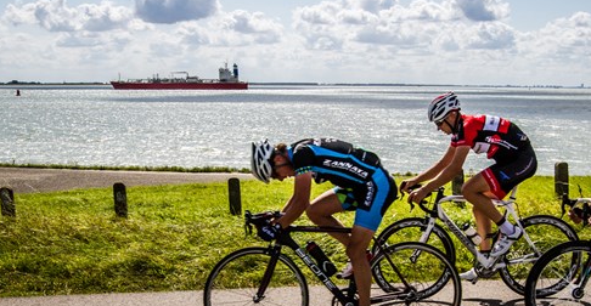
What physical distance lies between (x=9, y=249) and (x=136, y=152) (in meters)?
44.1

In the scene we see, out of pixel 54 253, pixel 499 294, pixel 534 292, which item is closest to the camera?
pixel 534 292

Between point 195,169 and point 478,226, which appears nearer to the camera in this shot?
point 478,226

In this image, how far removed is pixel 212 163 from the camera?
42.7 metres

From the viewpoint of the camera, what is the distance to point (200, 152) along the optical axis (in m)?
51.1

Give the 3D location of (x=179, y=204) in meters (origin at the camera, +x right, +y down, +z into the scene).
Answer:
(-2.84, 1.28, 16.54)

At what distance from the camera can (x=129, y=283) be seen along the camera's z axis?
7575mm

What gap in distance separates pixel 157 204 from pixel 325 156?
464 inches

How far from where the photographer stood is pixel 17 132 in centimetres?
7583

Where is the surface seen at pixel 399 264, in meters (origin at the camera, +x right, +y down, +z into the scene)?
(0.91, 0.98, 5.73)

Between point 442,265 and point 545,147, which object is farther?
point 545,147

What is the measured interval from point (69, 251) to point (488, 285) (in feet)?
17.5

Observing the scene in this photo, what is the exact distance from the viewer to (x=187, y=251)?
853 cm

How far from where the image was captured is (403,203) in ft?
46.5

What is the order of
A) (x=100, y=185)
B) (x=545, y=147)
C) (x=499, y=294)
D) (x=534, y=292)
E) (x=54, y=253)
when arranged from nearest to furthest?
(x=534, y=292)
(x=499, y=294)
(x=54, y=253)
(x=100, y=185)
(x=545, y=147)

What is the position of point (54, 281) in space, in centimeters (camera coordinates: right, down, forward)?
(-273, 146, 770)

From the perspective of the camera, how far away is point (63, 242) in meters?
9.12

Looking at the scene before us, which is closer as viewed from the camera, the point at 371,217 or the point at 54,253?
the point at 371,217

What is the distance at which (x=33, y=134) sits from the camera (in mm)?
73961

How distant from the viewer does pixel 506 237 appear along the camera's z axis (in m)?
6.65

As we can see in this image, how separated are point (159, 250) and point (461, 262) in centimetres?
382

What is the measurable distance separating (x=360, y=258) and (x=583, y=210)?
198 cm

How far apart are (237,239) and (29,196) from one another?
42.6 ft
